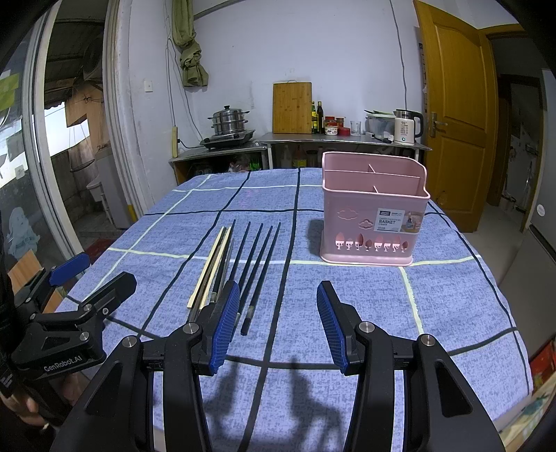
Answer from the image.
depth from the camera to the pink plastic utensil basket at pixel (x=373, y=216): 25cm.
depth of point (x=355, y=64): 120cm.
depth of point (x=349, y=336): 7cm.
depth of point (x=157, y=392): 14cm.
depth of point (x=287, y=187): 55cm.
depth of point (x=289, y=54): 125cm.
